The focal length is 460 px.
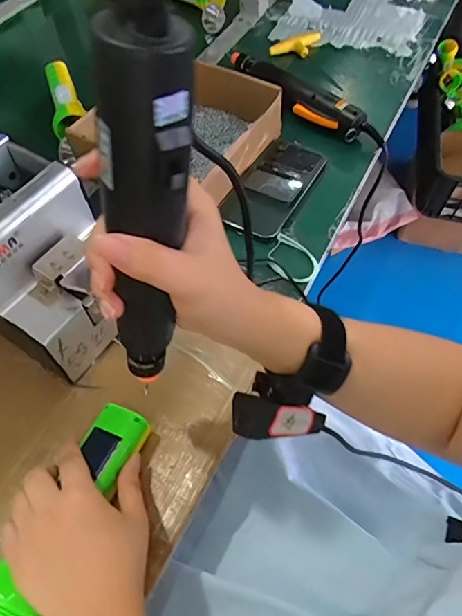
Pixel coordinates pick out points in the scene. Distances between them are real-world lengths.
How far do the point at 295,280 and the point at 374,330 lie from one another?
148 millimetres

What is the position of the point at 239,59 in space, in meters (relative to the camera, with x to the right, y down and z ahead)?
(0.013, -0.368, 0.678)

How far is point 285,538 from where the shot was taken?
41.9 cm

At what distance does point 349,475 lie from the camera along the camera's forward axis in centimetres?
44.2

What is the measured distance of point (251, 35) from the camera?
807mm

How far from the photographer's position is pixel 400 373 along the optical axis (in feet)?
1.165

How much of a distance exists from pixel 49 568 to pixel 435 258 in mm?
1447

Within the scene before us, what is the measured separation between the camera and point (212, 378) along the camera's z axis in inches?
17.04

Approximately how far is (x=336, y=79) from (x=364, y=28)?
6.01 inches

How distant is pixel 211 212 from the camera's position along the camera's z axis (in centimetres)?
25.4

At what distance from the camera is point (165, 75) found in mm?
171

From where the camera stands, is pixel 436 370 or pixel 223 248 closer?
pixel 223 248

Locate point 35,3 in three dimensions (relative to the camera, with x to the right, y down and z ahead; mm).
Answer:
(-383, -595, 896)

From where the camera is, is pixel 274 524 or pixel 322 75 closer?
pixel 274 524

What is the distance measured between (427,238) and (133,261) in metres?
1.306

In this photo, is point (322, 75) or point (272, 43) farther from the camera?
point (272, 43)

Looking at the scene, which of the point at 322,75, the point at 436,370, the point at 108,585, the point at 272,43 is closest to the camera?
the point at 108,585

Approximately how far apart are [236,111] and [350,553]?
543 mm

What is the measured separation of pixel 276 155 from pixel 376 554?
17.93 inches

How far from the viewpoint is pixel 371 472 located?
17.30 inches

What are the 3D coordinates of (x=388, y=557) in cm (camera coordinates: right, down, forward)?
(13.3, 21.0, 38.5)

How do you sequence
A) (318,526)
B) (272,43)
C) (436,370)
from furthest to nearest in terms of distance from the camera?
(272,43) → (318,526) → (436,370)

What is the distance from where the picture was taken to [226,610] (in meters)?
0.376
